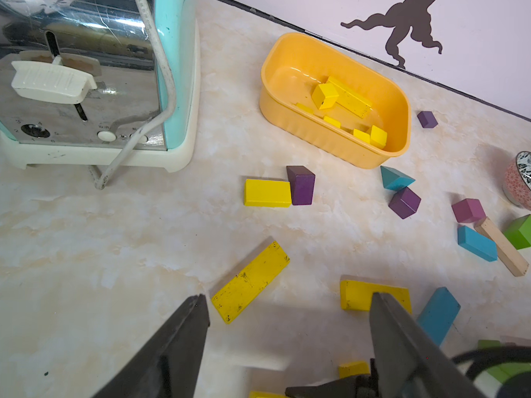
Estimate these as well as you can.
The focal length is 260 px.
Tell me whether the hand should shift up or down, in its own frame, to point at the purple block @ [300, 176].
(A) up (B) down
B
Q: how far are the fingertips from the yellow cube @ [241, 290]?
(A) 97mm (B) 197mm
B
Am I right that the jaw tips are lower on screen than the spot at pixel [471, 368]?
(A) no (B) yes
A
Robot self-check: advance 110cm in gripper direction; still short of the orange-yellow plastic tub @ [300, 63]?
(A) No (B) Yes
A
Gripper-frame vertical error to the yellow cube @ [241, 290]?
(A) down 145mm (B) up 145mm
A
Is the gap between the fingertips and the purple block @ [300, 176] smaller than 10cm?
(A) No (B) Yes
A
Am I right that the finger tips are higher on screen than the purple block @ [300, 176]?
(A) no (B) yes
A
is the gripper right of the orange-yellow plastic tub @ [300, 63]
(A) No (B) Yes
A
